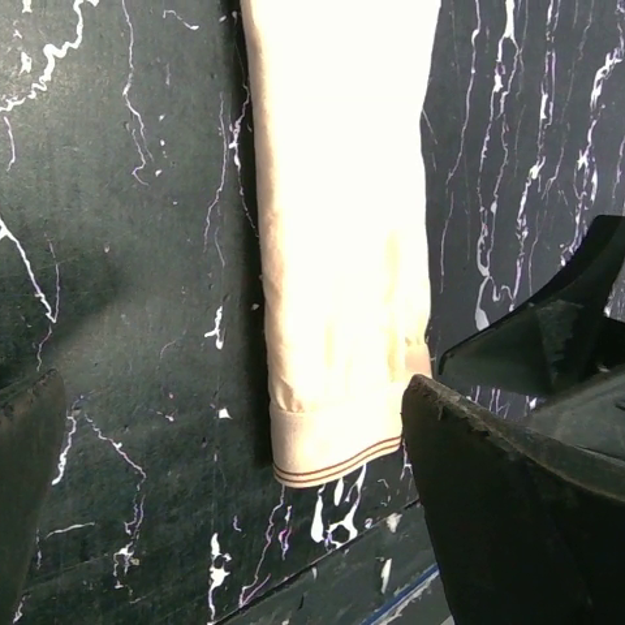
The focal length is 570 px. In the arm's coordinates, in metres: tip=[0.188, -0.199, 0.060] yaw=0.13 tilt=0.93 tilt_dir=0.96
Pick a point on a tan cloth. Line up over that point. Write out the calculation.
Tan cloth: pixel (341, 51)
Spot straight below the gripper: (133, 345)
Gap right in the image ≈ 0.078 m
Gap up in the image ≈ 0.098 m
Image right, in the arm's axes = (cos(yaw), sin(yaw)) = (cos(0.13), sin(0.13)) = (0.992, 0.130)
Image up, in the arm's axes = (-sin(yaw), cos(yaw)) = (-0.130, 0.992)
Move = gap right × image right + gap up × image up = 0.078 × (0.992, 0.130) + 0.098 × (-0.130, 0.992) = (0.065, 0.107) m
Goal = tip + move = (0.188, -0.199) + (0.065, 0.107) = (0.253, -0.092) m
Distance to move = √(0.065² + 0.107²) = 0.125 m
Already lined up (within 0.02 m)? 0.125 ≥ 0.02, so no
